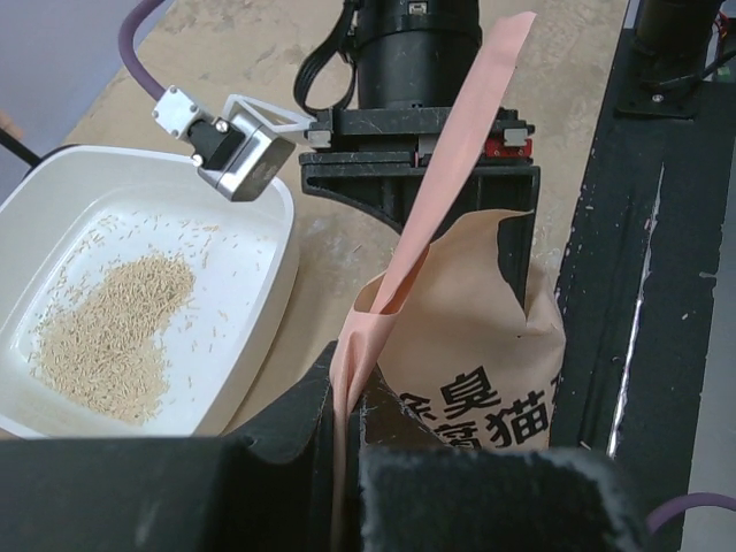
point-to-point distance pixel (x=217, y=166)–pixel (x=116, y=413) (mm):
326
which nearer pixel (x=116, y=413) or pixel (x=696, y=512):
pixel (x=696, y=512)
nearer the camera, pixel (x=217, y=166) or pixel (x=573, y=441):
pixel (x=217, y=166)
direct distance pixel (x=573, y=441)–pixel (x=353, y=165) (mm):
262
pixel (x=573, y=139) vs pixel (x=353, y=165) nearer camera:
pixel (x=353, y=165)
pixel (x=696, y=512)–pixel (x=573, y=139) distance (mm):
329
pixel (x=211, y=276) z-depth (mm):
469
